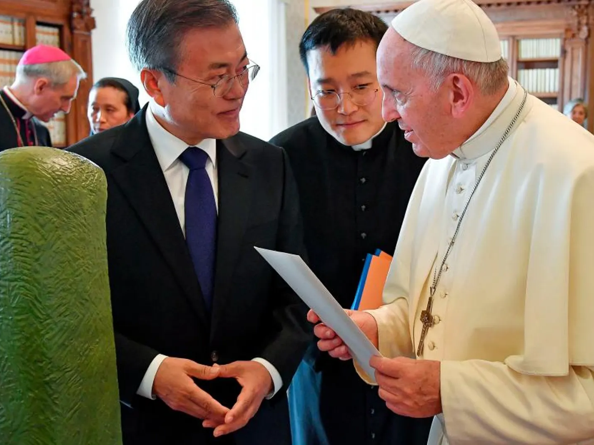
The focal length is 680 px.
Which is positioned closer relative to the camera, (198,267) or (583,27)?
(198,267)

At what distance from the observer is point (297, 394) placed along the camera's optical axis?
2.17 metres

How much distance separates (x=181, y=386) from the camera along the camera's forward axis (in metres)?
1.42

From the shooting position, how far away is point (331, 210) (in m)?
2.07

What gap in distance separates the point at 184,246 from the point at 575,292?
0.83 metres

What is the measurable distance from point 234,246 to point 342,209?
1.82 feet

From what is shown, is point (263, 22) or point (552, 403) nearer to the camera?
point (552, 403)

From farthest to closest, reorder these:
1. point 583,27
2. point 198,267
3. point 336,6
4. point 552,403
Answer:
1. point 336,6
2. point 583,27
3. point 198,267
4. point 552,403

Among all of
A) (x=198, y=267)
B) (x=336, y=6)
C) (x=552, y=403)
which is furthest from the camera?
(x=336, y=6)

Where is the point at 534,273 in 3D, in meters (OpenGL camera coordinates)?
(0.44, -0.09, -1.23)

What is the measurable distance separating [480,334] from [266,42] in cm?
780

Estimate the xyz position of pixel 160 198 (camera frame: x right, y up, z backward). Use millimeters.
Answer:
(-309, 54, -1564)

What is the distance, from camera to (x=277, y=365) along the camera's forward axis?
5.19ft

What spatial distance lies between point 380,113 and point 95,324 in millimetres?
1464

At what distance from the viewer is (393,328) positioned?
159 cm

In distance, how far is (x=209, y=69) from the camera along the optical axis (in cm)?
162

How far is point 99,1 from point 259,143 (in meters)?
6.21

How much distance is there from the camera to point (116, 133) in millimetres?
1654

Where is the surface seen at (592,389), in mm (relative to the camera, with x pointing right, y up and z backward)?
(536, -303, -1210)

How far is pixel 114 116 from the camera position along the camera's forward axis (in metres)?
4.16

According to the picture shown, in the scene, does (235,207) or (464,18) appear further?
(235,207)

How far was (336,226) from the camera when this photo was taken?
2.05 meters

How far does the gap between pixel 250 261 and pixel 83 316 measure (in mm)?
963
